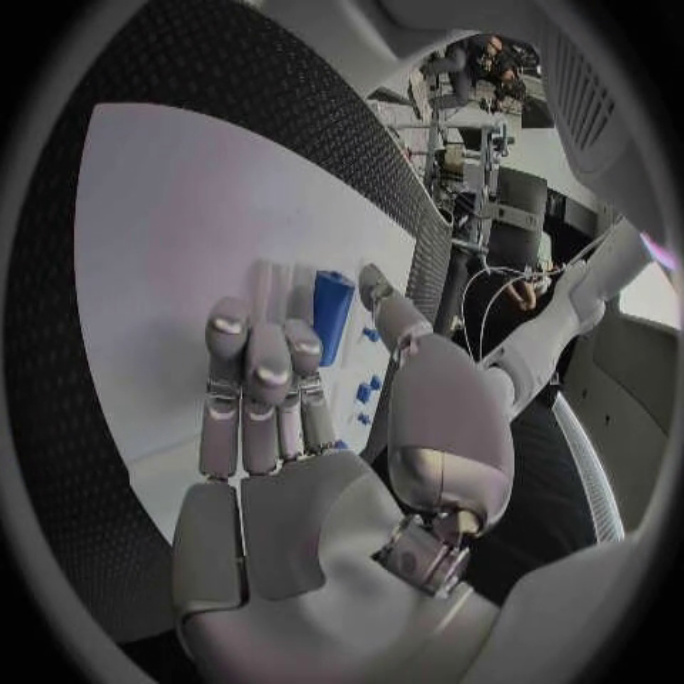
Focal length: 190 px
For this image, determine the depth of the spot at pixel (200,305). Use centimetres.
10 centimetres

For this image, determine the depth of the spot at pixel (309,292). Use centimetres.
17 centimetres

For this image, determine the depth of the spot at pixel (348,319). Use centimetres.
22 centimetres

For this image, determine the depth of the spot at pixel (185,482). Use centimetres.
12 centimetres

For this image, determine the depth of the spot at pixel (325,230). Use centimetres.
16 centimetres

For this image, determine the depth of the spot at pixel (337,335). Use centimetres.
17 centimetres

